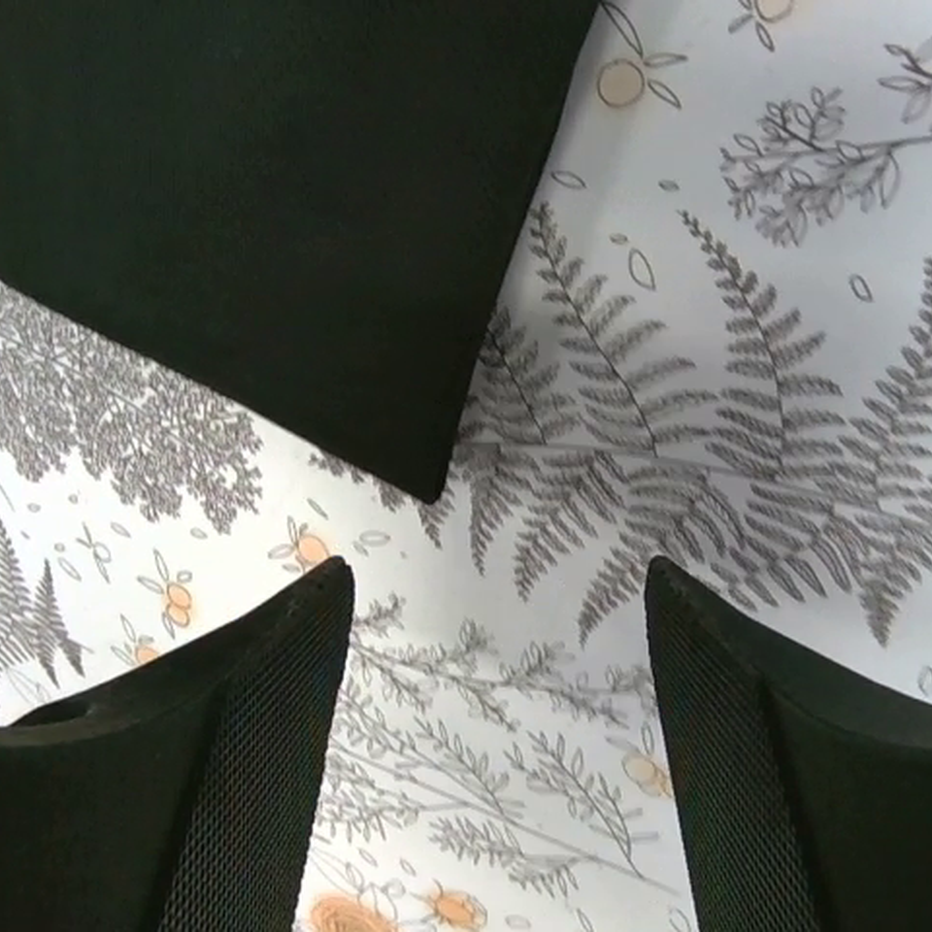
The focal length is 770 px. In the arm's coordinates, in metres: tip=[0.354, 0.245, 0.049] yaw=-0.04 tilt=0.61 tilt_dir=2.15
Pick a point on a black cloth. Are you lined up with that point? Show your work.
Black cloth: at (272, 195)
Where the gripper would land, going straight down: (552, 507)
Offset right in the picture: about -0.067 m
Offset up in the picture: about 0.068 m
Picture right, in the arm's axes = (cos(yaw), sin(yaw)) = (cos(-0.04), sin(-0.04)) = (0.999, -0.040)
Picture up, in the arm's axes = (-sin(yaw), cos(yaw)) = (0.040, 0.999)
Move = offset right * picture right + offset up * picture up = -0.067 * (0.999, -0.040) + 0.068 * (0.040, 0.999) = (-0.064, 0.071) m
New position = tip + move = (0.354, 0.245) + (-0.064, 0.071) = (0.290, 0.316) m
Distance to move = sqrt((-0.064)^2 + 0.071^2) = 0.096 m
Lined up (within 0.02 m)? 0.096 >= 0.02, so no
